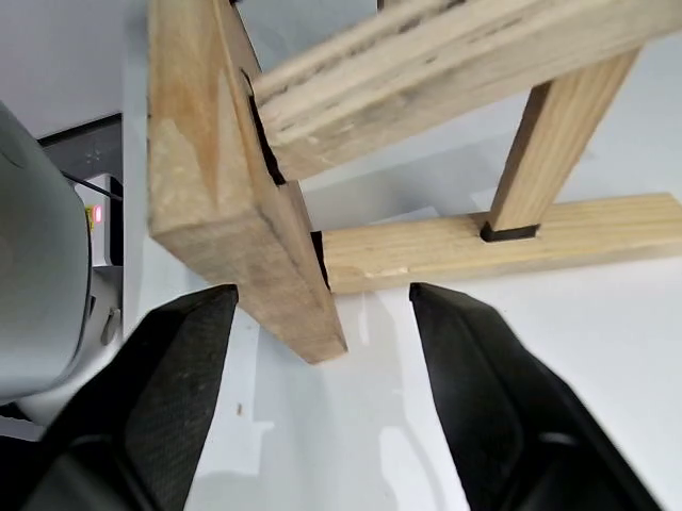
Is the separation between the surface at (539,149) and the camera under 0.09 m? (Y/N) N
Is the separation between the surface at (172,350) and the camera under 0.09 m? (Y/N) Y
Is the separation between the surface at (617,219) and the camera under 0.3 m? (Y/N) Y
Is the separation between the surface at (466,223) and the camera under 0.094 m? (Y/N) N
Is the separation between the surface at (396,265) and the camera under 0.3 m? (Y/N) Y
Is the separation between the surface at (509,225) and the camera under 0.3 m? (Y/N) Y
